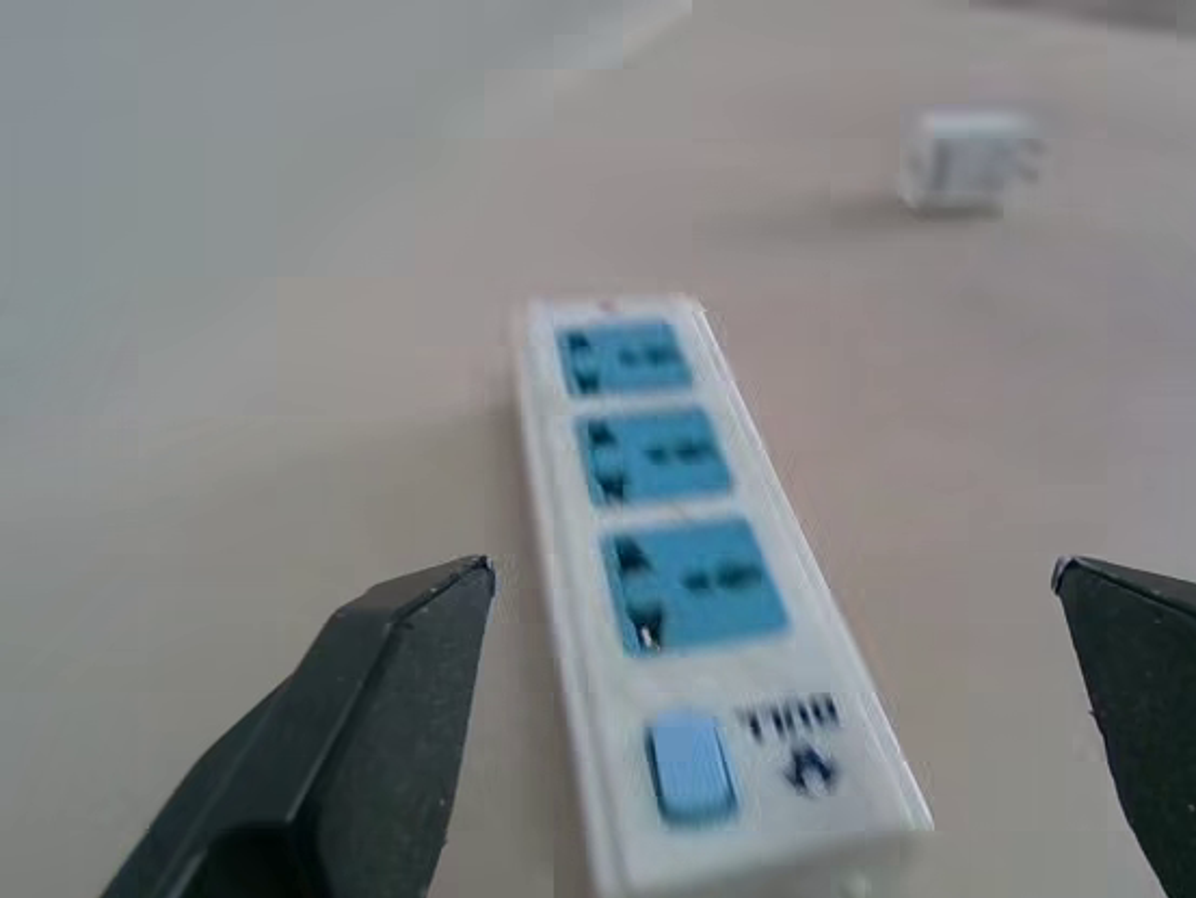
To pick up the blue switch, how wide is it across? about 13 mm
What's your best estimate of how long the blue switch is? about 21 mm
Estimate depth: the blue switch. about 143 mm
